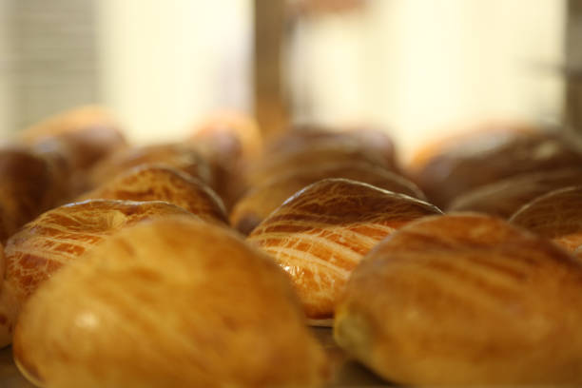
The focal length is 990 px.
(1) Based on this photo, what's the distance between the golden brown pastry near (332, 234) and the baked bread roll near (306, 177)? I need it in inches. Answer in a sentence.
Solution: The vector from the golden brown pastry near (332, 234) to the baked bread roll near (306, 177) has a length of 5.9in.
(2) What is the depth value of the golden brown pastry near (332, 234)? I need it in inches. Answer in a sentence.
Solution: The estimated depth of the golden brown pastry near (332, 234) from the camera is 18.6in.
